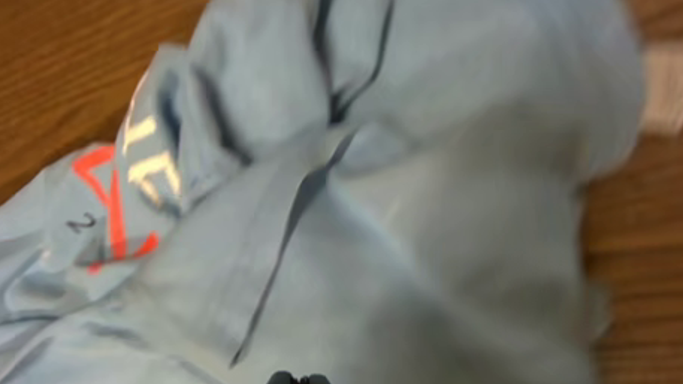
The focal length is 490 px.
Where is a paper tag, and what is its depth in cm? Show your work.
Location: (671, 57)
Endpoints: (671, 135), (675, 42)
Span in pixels = √((675 - 671)² + (135 - 42)²) = 93 px
Physical span ≈ 3.1 cm
Distance from the camera = focal length · physical span / span in pixels = 490 · 3.1 / 93 = 16.3 cm
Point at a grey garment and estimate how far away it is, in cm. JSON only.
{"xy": [356, 154], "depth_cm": 19.7}
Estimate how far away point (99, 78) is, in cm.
24.6
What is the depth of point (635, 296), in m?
0.179
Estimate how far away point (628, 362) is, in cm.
18.4
